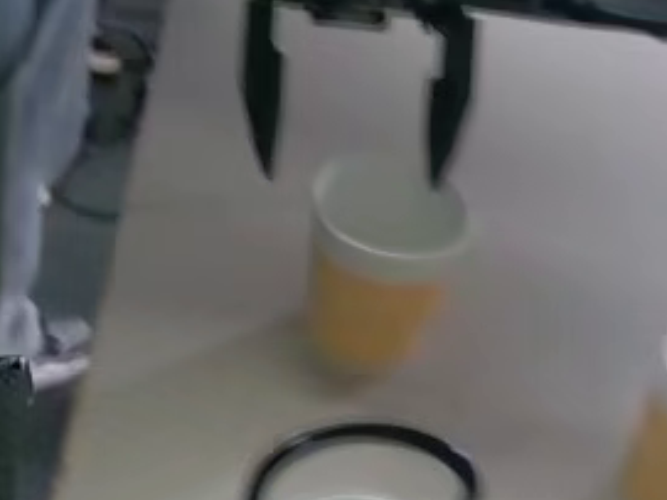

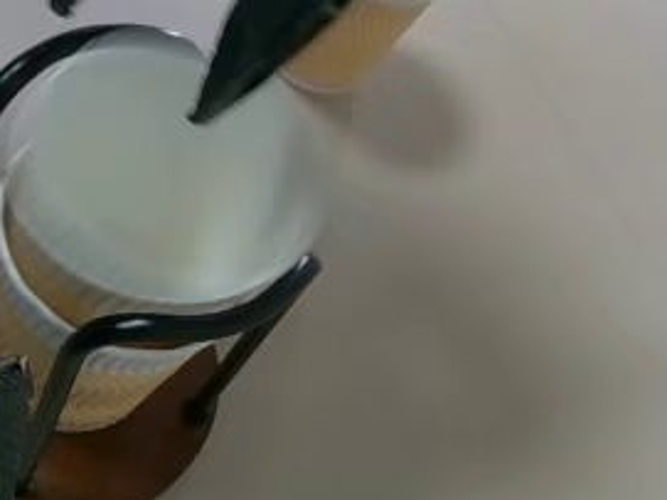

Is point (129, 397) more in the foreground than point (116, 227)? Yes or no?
no

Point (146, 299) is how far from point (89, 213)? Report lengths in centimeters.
2.4 centimetres

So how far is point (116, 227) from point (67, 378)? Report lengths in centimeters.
3.8 centimetres

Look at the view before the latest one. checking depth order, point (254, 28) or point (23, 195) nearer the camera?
point (254, 28)

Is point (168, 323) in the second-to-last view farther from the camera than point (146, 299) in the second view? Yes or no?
yes

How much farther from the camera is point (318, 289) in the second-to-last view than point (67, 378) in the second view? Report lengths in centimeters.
21.4 centimetres

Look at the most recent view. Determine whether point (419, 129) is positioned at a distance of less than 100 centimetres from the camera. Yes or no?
yes

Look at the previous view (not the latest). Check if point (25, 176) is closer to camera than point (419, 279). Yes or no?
no

